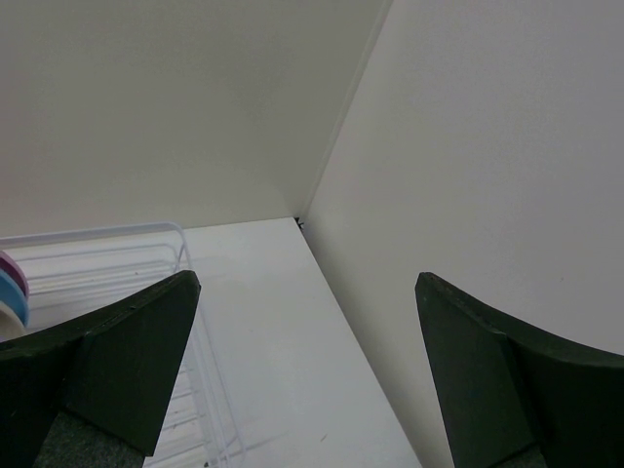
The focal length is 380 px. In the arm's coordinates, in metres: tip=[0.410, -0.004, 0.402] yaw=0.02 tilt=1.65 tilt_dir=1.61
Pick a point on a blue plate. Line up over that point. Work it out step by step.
Blue plate: pixel (12, 294)
Spot straight below the gripper: below the image
Error right in the image ≈ -0.234 m
Error up in the image ≈ 0.122 m
Image right, in the arm's axes = (cos(yaw), sin(yaw)) = (cos(0.02), sin(0.02)) = (1.000, 0.020)
Image up, in the arm's axes = (-sin(yaw), cos(yaw)) = (-0.020, 1.000)
Move = error right * image right + error up * image up = -0.234 * (1.000, 0.020) + 0.122 * (-0.020, 1.000) = (-0.236, 0.117) m
New position = tip + move = (0.410, -0.004) + (-0.236, 0.117) = (0.174, 0.113) m
Length of the move = sqrt((-0.236)^2 + 0.117^2) = 0.263 m
Already lined up (within 0.02 m)? 0.263 >= 0.02, so no
